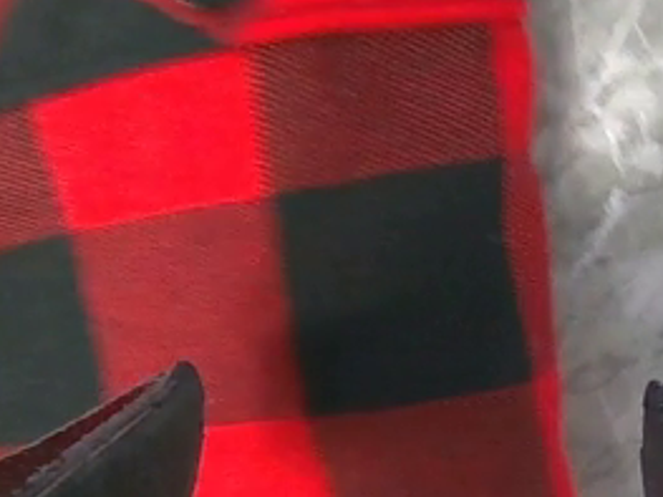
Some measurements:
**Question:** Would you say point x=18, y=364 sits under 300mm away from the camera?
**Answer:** Yes

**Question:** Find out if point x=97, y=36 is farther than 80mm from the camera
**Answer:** Yes

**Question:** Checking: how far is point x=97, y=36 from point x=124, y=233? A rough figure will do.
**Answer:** Close to 33mm.

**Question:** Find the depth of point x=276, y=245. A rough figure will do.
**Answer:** 166mm or so.

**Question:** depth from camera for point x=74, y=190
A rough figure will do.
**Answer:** It's roughly 175mm from the lens.

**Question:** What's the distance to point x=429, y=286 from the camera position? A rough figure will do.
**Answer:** The depth is 165mm.

